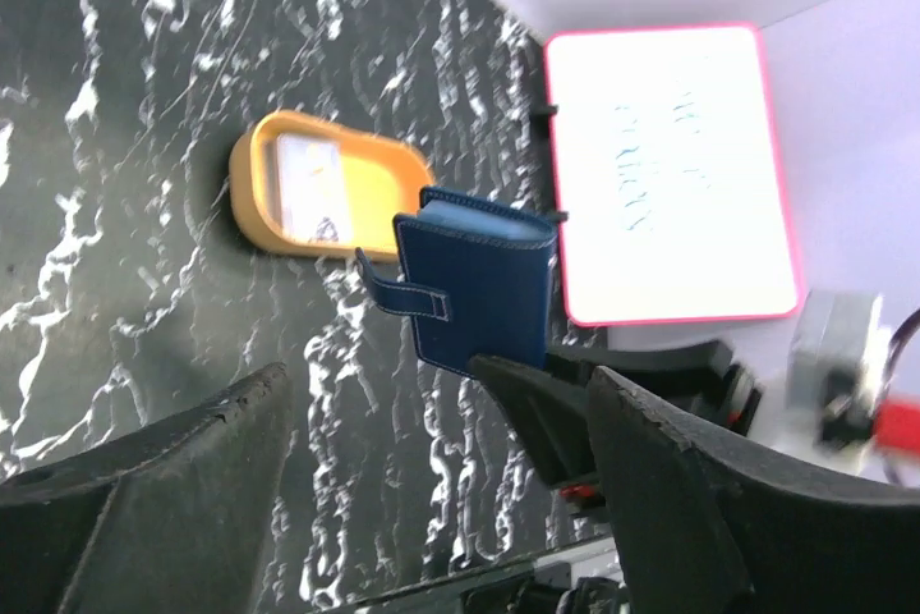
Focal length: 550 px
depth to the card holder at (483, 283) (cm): 26
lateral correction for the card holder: right
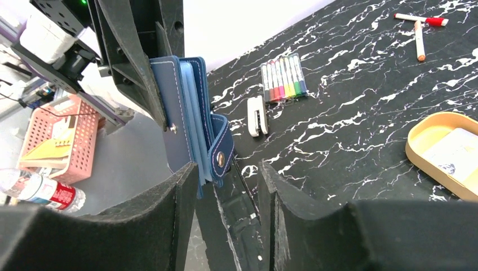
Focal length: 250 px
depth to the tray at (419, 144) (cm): 42
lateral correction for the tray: right
